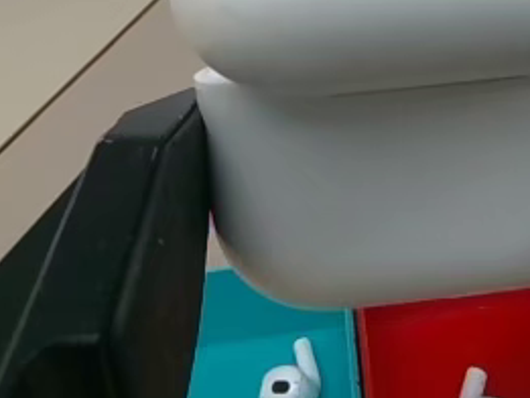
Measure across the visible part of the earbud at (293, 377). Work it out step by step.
Real size ≈ 1.7 cm
Opposite edges: (265, 377), (319, 377)
Size in pixels = 319 - 265 = 54 px
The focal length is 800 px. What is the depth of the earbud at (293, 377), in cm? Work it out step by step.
Depth = focal length · real size / size in pixels = 800 · 1.7 / 54 = 25.2 cm
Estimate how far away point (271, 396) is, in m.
0.24
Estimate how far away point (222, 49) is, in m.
0.08
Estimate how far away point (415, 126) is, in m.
0.09
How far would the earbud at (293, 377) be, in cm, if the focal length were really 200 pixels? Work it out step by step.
Depth = focal length · real size / size in pixels = 200 · 1.7 / 54 = 6.3 cm
